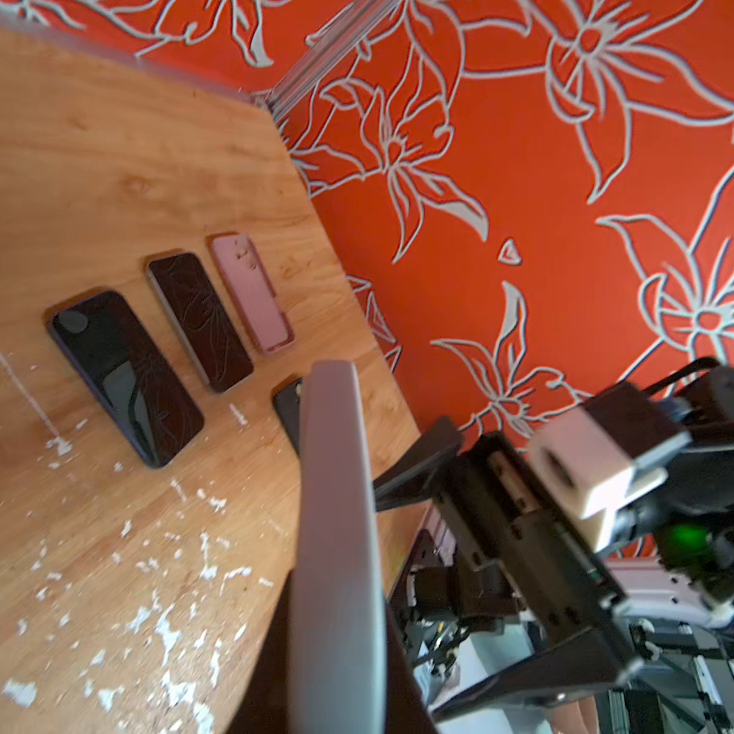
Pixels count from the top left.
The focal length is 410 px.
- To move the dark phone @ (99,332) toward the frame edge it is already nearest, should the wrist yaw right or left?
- right
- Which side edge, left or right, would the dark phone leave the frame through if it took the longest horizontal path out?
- right
